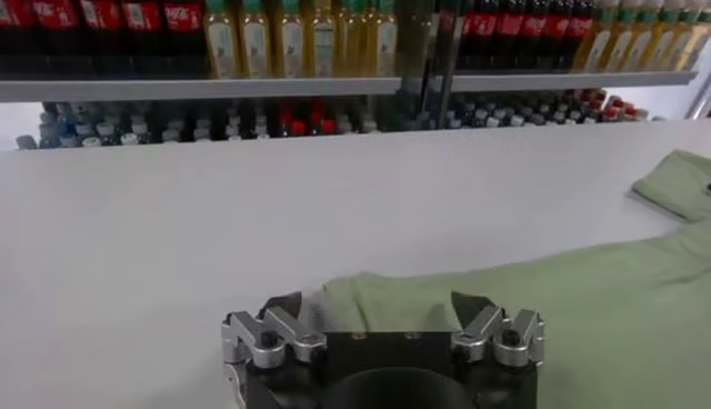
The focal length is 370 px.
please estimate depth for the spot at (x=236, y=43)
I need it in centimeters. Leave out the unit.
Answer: 76.2
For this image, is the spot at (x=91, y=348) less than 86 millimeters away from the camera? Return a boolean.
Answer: False
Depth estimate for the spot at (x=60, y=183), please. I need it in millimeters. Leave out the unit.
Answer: 314
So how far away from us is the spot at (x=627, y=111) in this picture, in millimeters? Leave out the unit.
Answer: 1132
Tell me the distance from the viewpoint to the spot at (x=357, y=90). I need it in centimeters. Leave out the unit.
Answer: 85.0
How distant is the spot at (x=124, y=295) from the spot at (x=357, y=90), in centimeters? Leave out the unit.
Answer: 71.7
